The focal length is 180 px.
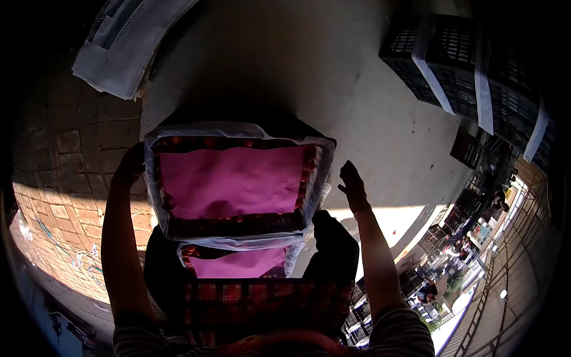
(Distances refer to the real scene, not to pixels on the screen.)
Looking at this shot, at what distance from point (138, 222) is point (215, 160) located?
2.274ft

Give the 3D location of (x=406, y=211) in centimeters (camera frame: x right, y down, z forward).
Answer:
(119.1, 25.0, 146.5)

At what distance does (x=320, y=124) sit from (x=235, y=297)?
71.4 cm

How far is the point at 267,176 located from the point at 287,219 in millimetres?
216

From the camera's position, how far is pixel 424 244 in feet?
7.031

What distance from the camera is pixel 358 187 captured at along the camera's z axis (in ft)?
1.378

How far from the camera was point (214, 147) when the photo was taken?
0.412 m

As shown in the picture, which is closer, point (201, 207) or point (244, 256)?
point (201, 207)

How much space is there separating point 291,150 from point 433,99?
37.11 inches

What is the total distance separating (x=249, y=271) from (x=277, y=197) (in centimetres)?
34.7

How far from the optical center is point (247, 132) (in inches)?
15.36

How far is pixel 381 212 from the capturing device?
4.219 feet

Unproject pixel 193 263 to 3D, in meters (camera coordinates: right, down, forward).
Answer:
(-0.336, 0.291, 0.579)

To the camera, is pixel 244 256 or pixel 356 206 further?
pixel 244 256

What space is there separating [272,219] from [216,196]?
224 millimetres

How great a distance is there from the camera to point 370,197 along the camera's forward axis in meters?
1.158

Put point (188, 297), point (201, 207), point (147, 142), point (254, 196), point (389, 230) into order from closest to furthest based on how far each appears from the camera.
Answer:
1. point (147, 142)
2. point (188, 297)
3. point (201, 207)
4. point (254, 196)
5. point (389, 230)

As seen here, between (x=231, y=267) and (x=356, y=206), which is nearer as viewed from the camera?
(x=356, y=206)

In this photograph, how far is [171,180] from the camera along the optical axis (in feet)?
1.316

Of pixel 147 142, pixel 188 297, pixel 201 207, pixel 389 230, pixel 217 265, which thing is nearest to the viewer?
pixel 147 142

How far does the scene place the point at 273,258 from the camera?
2.293ft

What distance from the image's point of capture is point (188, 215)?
1.587 ft

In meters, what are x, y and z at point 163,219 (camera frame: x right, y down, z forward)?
(-0.354, 0.101, 0.449)
